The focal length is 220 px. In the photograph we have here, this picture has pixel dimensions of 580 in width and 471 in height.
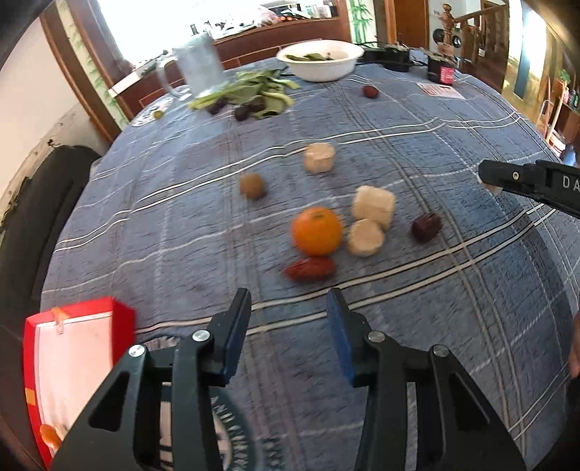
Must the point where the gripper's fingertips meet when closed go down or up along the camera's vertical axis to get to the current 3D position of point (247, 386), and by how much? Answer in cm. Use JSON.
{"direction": "down", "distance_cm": 5.5}

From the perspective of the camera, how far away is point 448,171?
16.6cm

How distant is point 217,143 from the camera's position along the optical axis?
0.253m

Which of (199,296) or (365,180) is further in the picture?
(365,180)

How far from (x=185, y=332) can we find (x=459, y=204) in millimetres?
239

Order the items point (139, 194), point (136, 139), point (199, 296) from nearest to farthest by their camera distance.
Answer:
point (199, 296) → point (139, 194) → point (136, 139)

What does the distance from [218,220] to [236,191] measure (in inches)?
1.31

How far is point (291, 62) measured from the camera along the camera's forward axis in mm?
270

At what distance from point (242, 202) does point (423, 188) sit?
0.157 meters

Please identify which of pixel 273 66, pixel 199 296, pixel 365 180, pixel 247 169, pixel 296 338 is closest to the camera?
pixel 296 338

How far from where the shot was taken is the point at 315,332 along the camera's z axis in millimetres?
124

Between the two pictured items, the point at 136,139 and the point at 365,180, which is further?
the point at 136,139

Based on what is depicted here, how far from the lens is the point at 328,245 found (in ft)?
0.443

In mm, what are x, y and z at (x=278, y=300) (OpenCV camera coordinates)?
(-6, 39, 139)

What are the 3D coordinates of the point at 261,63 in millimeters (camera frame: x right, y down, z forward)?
(-64, -438, 426)

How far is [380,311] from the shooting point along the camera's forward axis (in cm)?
12.2

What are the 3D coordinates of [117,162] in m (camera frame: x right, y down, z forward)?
(-0.330, -0.150, 0.322)

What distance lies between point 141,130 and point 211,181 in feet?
1.107

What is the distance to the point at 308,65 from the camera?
0.268 m

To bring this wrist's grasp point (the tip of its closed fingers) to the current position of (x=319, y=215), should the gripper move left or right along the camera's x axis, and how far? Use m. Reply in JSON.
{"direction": "right", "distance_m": 0.020}

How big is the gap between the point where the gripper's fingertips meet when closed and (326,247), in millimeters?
38

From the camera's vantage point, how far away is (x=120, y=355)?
0.375 ft

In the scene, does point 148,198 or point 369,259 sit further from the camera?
point 148,198

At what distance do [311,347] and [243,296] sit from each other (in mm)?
51

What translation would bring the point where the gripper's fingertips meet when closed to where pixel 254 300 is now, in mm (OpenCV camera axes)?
(-22, 5, 12)

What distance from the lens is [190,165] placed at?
24.1 cm

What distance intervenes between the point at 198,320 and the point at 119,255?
0.446 ft
